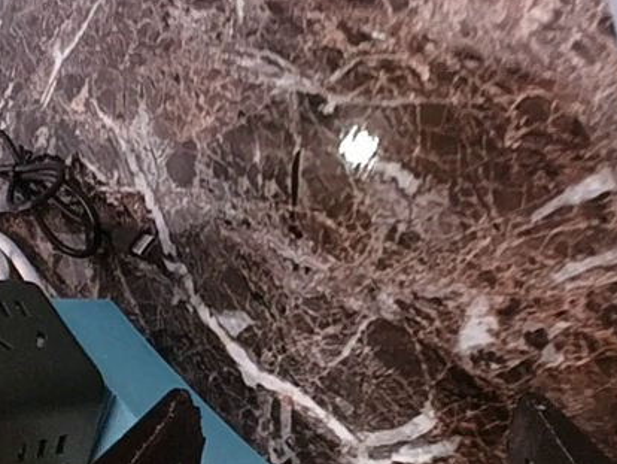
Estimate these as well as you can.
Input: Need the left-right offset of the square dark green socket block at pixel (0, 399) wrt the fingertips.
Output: 8.5 centimetres to the left
